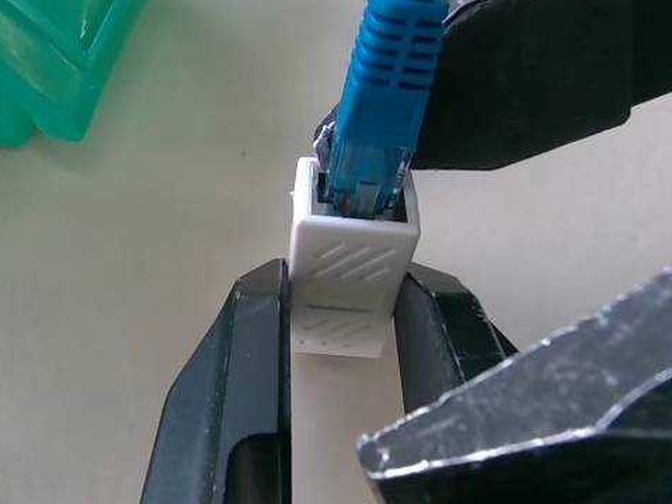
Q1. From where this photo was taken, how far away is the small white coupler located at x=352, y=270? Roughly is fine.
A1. Approx. 89 mm.

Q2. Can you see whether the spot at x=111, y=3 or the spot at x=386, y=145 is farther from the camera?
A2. The spot at x=111, y=3.

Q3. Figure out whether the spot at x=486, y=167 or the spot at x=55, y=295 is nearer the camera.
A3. The spot at x=486, y=167.

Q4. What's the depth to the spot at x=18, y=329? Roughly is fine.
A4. Approx. 109 mm.

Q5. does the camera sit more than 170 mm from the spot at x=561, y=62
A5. No.

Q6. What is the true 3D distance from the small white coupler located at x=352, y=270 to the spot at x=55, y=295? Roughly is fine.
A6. Approx. 67 mm.

